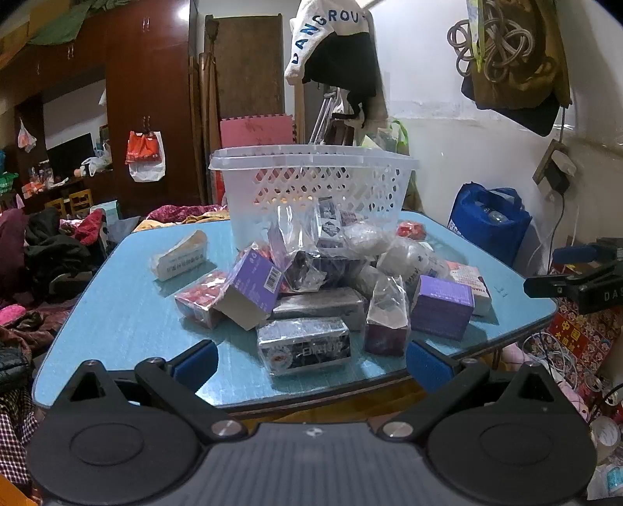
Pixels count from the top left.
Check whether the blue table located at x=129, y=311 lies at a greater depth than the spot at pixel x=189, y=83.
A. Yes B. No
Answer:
B
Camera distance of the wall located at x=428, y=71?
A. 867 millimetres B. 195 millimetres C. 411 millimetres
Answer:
A
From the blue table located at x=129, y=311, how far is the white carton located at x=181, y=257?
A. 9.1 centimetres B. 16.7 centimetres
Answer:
A
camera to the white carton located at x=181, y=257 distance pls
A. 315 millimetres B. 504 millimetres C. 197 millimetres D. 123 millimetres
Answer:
A
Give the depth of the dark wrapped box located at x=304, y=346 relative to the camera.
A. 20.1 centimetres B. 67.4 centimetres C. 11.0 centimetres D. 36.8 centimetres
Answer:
A
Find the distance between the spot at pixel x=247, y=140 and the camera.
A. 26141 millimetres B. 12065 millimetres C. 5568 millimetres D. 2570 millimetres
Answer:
D
